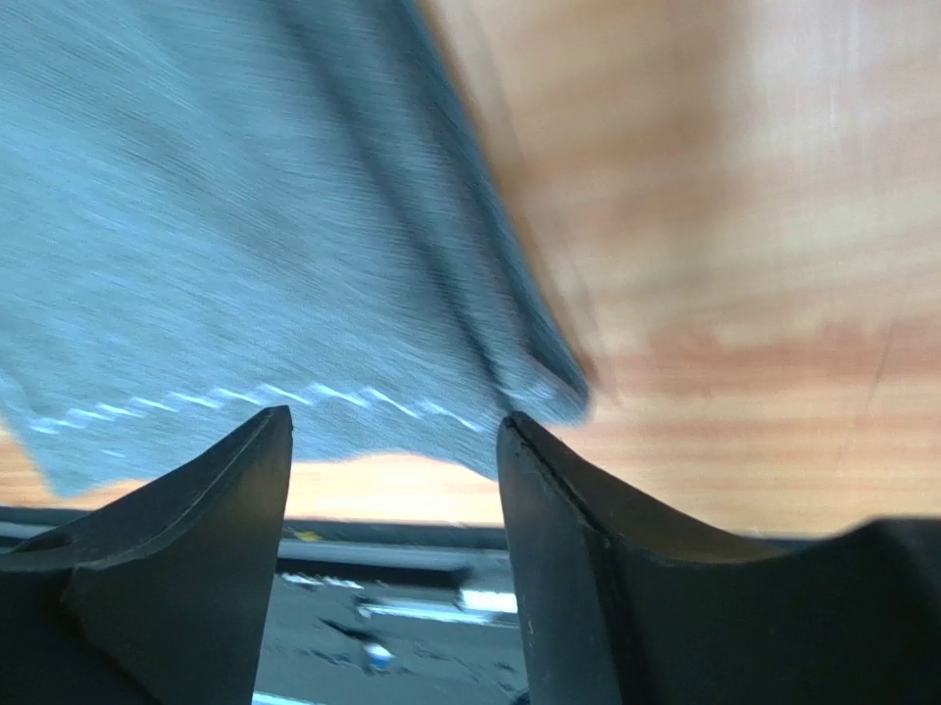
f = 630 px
How far are the tips of the gripper jaws from the stitched hem at (216, 399)? Tell me briefly.
Measured from the fingertips, the stitched hem at (216, 399) is 4.2 inches away.
